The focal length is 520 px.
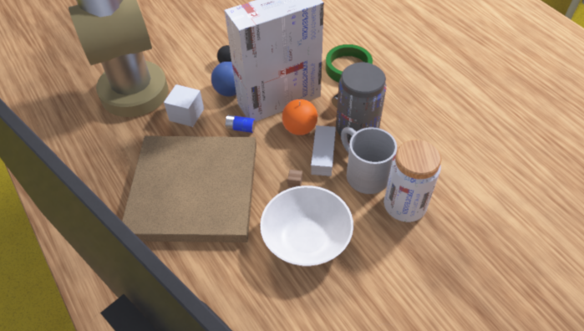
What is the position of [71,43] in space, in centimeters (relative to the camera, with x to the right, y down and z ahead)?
(-46.6, -25.7, 112.8)

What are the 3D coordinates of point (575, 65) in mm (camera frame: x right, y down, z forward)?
(588, -208, 1063)

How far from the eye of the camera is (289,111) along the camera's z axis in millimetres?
922

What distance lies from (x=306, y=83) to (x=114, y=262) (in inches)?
26.10

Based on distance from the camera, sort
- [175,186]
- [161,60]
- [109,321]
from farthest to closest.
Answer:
[161,60], [175,186], [109,321]

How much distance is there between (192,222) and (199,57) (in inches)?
16.49

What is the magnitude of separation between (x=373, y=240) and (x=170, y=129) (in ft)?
1.396

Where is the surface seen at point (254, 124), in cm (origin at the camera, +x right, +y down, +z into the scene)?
(-6.9, -7.4, 96.3)

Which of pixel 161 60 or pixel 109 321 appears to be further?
pixel 161 60

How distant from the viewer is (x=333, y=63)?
1077 mm

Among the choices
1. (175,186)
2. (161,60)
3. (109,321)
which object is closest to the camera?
(109,321)

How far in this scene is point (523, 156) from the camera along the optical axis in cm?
91.9

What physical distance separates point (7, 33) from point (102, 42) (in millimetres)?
422

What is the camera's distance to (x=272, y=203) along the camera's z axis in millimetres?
819

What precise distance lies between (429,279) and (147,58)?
2.344 ft

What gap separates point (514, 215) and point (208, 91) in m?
0.607

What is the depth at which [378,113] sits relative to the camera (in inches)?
35.24

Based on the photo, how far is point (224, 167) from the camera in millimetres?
887

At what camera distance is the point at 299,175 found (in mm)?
875

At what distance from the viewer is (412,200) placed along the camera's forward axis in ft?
2.575

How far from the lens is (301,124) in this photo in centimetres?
91.8

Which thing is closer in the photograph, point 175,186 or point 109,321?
point 109,321
